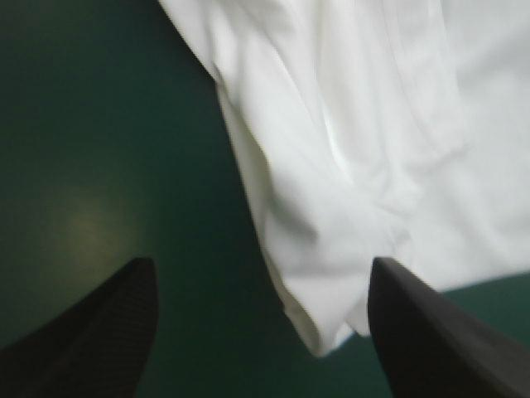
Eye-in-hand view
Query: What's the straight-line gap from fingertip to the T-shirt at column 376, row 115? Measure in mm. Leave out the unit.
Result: 119
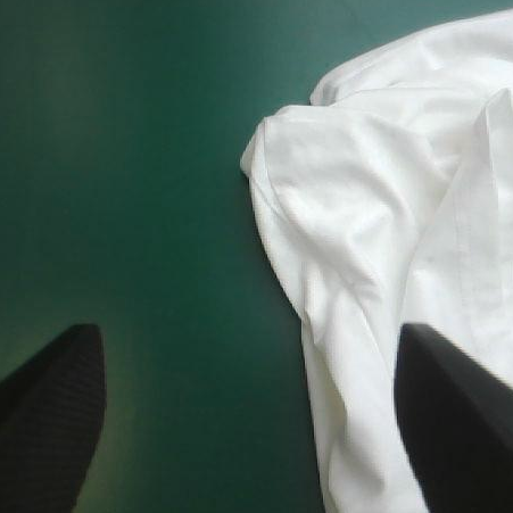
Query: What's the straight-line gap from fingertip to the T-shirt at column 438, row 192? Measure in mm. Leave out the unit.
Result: 248
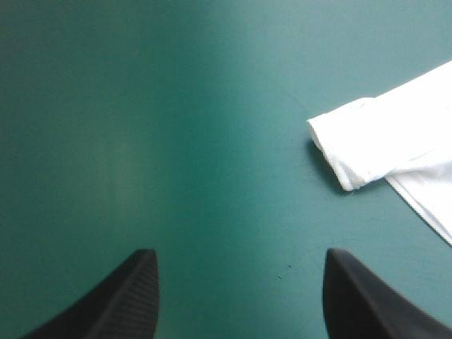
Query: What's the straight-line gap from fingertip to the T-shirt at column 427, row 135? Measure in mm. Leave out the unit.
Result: 331
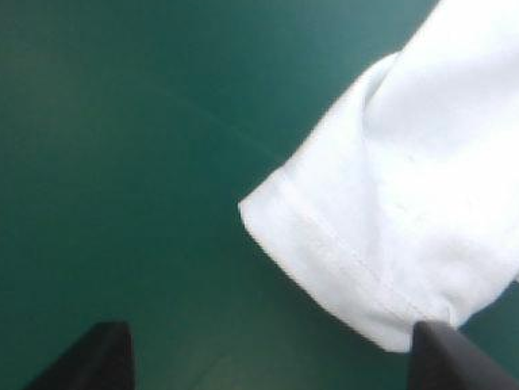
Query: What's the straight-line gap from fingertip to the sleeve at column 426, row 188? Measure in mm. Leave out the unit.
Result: 130
